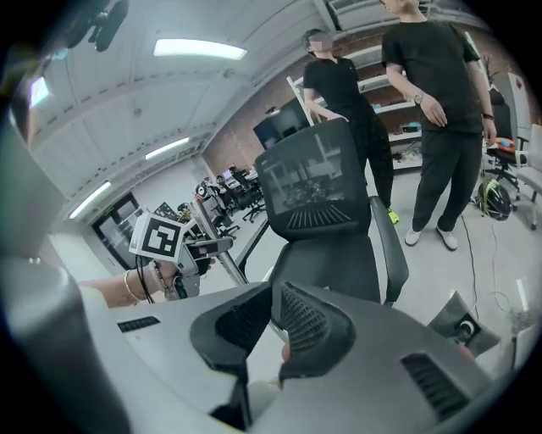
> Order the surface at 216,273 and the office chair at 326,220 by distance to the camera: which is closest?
the office chair at 326,220
